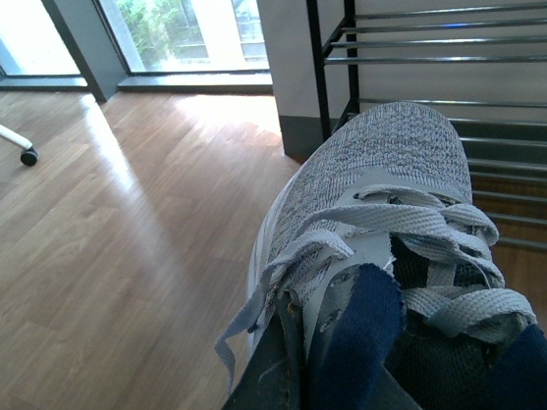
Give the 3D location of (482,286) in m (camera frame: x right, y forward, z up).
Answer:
(0.055, 0.103, -0.022)

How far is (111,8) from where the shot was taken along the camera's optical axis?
1.471 metres

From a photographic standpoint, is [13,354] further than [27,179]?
No

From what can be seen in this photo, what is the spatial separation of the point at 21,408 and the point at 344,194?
0.816m

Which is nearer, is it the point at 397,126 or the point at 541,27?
the point at 397,126

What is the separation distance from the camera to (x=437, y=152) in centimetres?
15.1

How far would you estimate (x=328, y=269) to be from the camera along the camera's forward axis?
9.0 cm

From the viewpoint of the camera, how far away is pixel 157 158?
1254mm

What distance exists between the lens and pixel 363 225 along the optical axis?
10.1cm

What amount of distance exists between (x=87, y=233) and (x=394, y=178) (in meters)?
1.030

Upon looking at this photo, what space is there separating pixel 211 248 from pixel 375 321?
0.832m

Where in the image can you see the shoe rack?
(422, 59)

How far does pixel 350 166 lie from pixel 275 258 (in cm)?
4.8

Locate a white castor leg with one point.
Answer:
(0, 134)

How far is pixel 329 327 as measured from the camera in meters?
0.075

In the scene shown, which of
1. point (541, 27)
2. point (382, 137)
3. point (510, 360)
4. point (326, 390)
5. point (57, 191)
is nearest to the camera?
point (326, 390)

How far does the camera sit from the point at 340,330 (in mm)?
64

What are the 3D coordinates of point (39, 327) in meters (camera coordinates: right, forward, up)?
(-0.493, 0.800, -0.258)

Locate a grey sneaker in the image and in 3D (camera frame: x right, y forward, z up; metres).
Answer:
(383, 173), at (0.036, 0.130, 0.010)

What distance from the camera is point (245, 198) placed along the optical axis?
99.8 cm
